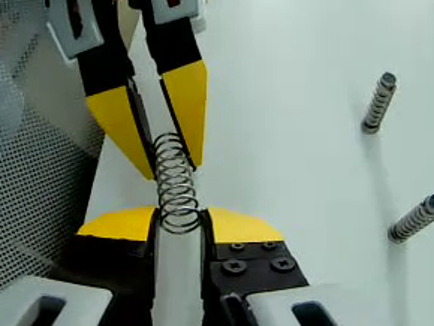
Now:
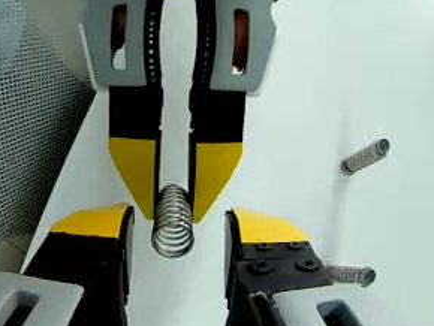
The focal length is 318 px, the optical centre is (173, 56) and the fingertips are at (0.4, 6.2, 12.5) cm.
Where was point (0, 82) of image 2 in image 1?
[9, 154]
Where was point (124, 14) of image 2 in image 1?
[76, 0]
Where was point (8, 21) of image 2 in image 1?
[6, 99]
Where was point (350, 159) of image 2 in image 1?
[367, 115]
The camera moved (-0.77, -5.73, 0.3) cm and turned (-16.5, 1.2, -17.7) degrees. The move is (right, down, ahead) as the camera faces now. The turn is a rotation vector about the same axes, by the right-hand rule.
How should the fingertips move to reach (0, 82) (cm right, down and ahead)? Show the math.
Match in image 1: (9, 154)
Lens distortion: large, but it mostly cancels out here
With the camera's turn undone = (9, 154) rotated by (16.5, -1.2, 17.7) degrees = (-4, 7)
Parallax in y = 7 - 82 = -75 px
Pixels from centre = 7 - 56 = -49 px
Depth = (focal length · move down - pixels from centre · move ahead) / parallax = (318 · (-5.73) - (-49) · 0.3) / (-75) = (-1822.14 - (-14.7)) / (-75) = -1807.44 / (-75) = 24.1 cm
Right of the camera ≈ -14.6 cm
Down from the camera ≈ 2.3 cm
From the fingertips = (right, down, depth) - fingertips = (-14.6, 2.3, 24.1) - (0.4, 6.2, 12.5) = (-15.0, -3.9, 11.6) cm
Is that point where the fingertips would close? no
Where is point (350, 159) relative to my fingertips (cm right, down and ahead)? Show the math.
Match in image 1: (367, 115)
Lens distortion: large, but it mostly cancels out here
With the camera's turn undone = (367, 115) rotated by (16.5, -1.2, 17.7) degrees = (339, 77)
Parallax in y = 77 - 159 = -82 px
Pixels from centre = 77 - 56 = 21 px
Depth = (focal length · move down - pixels from centre · move ahead) / parallax = (318 · (-5.73) - 21 · 0.3) / (-82) = (-1822.14 - 6.3) / (-82) = -1828.44 / (-82) = 22.3 cm
Right of the camera ≈ 14.6 cm
Down from the camera ≈ 8.5 cm
From the fingertips = (right, down, depth) - fingertips = (14.6, 8.5, 22.3) - (0.4, 6.2, 12.5) = (14.2, 2.3, 9.8) cm
Is that point where the fingertips would close? no
